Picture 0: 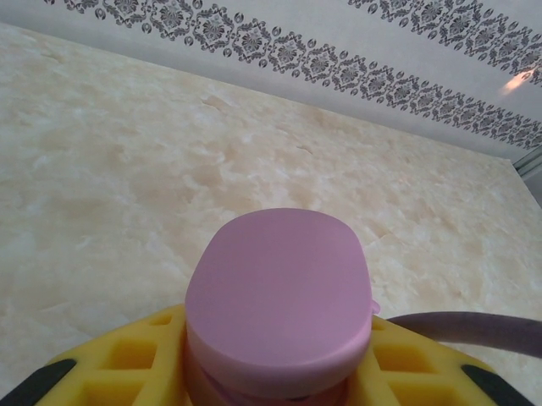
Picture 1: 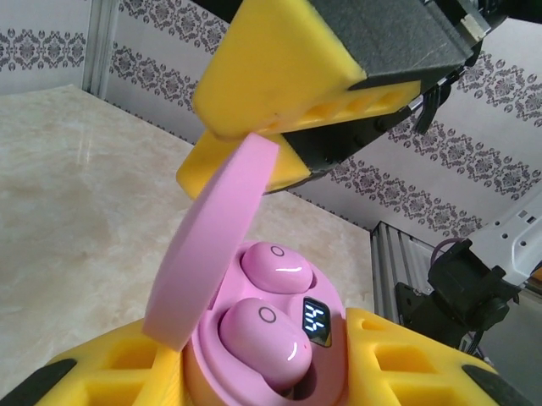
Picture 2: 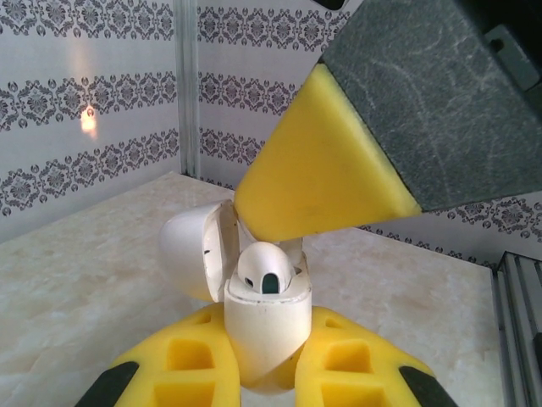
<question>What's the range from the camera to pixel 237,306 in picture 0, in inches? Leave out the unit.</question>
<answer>2.6</answer>
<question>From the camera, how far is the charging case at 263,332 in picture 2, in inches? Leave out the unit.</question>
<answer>2.6</answer>
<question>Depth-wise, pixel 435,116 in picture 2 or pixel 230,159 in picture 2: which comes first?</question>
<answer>pixel 435,116 in picture 2</answer>
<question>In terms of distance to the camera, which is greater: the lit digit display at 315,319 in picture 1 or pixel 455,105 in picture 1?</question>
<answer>pixel 455,105 in picture 1</answer>
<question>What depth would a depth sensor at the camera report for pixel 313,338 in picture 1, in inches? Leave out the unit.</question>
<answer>3.1</answer>
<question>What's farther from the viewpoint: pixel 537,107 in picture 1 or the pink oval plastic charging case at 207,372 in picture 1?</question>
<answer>pixel 537,107 in picture 1</answer>
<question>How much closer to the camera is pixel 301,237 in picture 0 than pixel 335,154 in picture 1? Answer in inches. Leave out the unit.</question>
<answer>3.6</answer>
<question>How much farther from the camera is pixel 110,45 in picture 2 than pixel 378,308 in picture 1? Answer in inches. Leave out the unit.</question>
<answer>4.9</answer>
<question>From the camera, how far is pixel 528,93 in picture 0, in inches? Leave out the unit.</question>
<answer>25.6</answer>
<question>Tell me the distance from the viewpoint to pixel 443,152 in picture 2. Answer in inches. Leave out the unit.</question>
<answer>2.4</answer>
